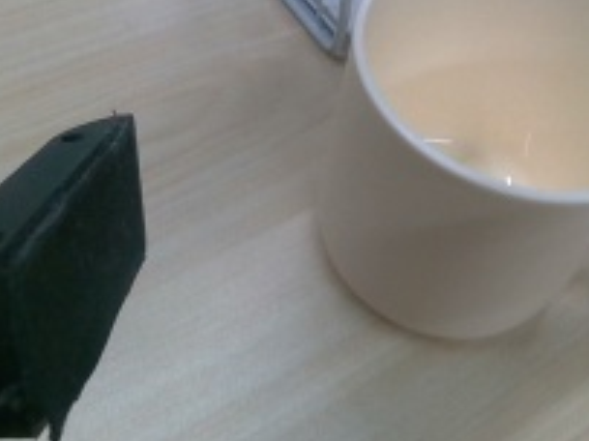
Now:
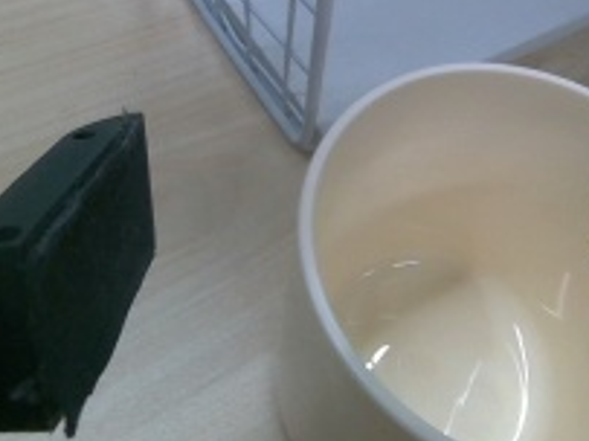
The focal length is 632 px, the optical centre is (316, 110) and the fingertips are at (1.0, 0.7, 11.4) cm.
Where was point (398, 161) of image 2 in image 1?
[424, 31]
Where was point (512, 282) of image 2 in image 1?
[521, 151]
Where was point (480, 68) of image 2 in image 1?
out of view
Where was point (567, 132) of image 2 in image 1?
[577, 12]
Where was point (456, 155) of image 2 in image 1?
[474, 31]
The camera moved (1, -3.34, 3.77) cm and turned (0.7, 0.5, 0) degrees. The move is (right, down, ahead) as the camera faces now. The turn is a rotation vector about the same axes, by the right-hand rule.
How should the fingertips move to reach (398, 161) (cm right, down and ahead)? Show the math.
Same point in image 1: (424, 31)
Lens distortion: small
With the camera's turn undone = (424, 31) rotated by (-0.7, -0.5, 0) degrees = (418, 39)
Parallax in y = 39 - 161 = -122 px
Pixels from centre = 39 - 110 = -71 px
Depth = (focal length · move down - pixels from centre · move ahead) / parallax = (632 · (-3.34) - (-71) · 3.77) / (-122) = (-2110.88 - (-267.67)) / (-122) = -1843.21 / (-122) = 15.1 cm
Right of the camera = (x - centre x) · depth / focal length = (398 - 316) · 15.1 / 632 = 2.0 cm
Down from the camera = (y - centre y) · depth / focal length = (161 - 110) · 15.1 / 632 = 1.2 cm
Offset = (right, down, depth) - fingertips = (2.0, 1.2, 15.1) - (1.0, 0.7, 11.4) = (1.0, 0.5, 3.7) cm
Is that point where the fingertips would close? no
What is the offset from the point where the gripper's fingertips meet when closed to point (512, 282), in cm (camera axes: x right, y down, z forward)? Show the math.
Same point in image 1: (521, 151)
Lens distortion: small
With the camera's turn undone = (521, 151) rotated by (-0.7, -0.5, 0) degrees = (515, 159)
Parallax in y = 159 - 282 = -123 px
Pixels from centre = 159 - 110 = 49 px
Depth = (focal length · move down - pixels from centre · move ahead) / parallax = (632 · (-3.34) - 49 · 3.77) / (-123) = (-2110.88 - 184.73) / (-123) = -2295.61 / (-123) = 18.7 cm
Right of the camera = (x - centre x) · depth / focal length = (512 - 316) · 18.7 / 632 = 5.8 cm
Down from the camera = (y - centre y) · depth / focal length = (282 - 110) · 18.7 / 632 = 5.1 cm
Offset = (right, down, depth) - fingertips = (5.8, 5.1, 18.7) - (1.0, 0.7, 11.4) = (4.8, 4.4, 7.3) cm
Is that point where the fingertips would close? no
